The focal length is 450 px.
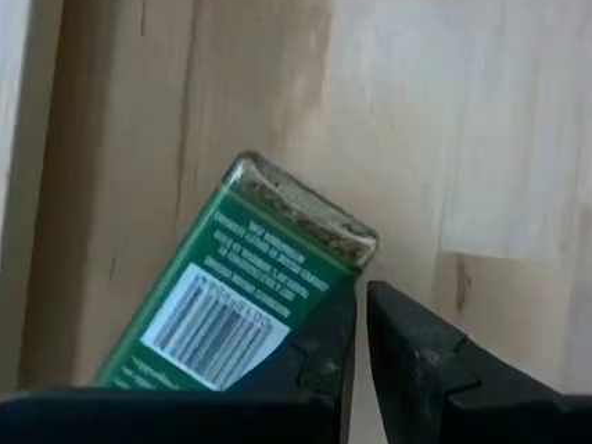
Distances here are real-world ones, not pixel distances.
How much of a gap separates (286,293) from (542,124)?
100 millimetres

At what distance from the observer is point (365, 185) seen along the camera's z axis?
14.5 centimetres

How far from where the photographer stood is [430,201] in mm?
143

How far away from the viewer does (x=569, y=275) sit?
139mm

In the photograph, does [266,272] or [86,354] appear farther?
[86,354]

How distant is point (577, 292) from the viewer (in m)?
0.139

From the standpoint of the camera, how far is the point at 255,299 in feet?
0.345

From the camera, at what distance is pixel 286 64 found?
0.149 meters

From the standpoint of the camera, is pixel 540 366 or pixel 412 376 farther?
pixel 540 366

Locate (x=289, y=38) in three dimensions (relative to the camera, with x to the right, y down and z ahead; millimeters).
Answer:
(-2, -61, 149)

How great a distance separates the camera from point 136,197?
155mm

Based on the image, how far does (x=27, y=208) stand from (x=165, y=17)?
0.255 feet

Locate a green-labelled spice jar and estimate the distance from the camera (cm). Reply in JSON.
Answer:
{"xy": [240, 282], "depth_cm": 10.6}

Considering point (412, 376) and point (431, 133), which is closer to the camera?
point (412, 376)

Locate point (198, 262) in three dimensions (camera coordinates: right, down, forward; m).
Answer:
(-0.023, 0.010, 0.107)

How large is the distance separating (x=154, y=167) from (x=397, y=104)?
0.084 meters

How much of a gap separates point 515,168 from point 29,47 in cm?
14.3

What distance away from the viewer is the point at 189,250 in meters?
0.108
